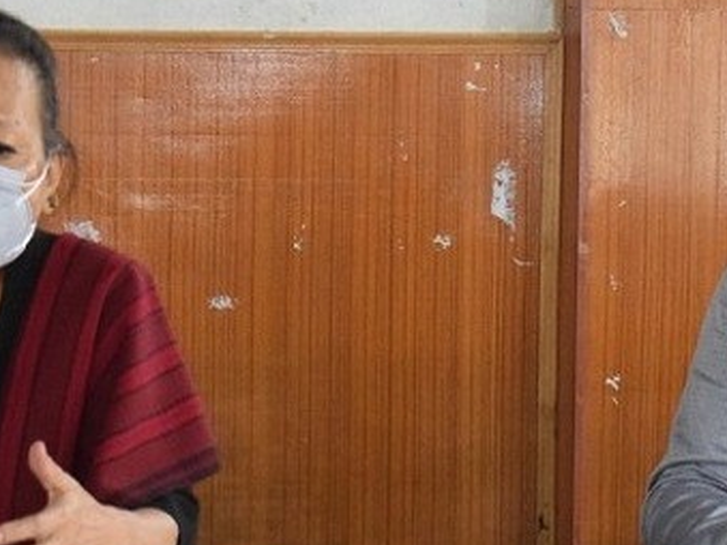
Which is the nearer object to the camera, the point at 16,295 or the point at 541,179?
the point at 16,295

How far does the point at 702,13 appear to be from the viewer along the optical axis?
4.01 m

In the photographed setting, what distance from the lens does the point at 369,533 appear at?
4.24 meters

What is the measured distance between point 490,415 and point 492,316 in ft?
0.61

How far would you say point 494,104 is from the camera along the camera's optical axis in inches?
164

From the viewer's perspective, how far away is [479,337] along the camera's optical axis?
4.21 meters

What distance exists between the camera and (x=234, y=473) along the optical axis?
13.8ft

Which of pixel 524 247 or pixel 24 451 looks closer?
pixel 24 451

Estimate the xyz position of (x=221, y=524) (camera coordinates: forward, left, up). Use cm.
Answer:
(422, 26, -47)

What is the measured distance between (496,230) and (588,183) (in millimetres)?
237

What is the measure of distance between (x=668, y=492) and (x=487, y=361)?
4.83 ft

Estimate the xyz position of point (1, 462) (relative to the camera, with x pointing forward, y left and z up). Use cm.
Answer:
(251, 40, -21)

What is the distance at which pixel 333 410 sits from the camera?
421 cm

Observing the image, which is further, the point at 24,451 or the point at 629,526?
the point at 629,526

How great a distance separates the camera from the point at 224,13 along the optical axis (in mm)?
4154

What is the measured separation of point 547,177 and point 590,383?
0.40 m

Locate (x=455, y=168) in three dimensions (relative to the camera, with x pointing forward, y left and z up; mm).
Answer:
(4179, -170, 192)

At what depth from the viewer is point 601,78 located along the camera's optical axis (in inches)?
158

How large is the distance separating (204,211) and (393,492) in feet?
2.06

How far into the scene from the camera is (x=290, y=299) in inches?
165

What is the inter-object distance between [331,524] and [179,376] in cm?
168
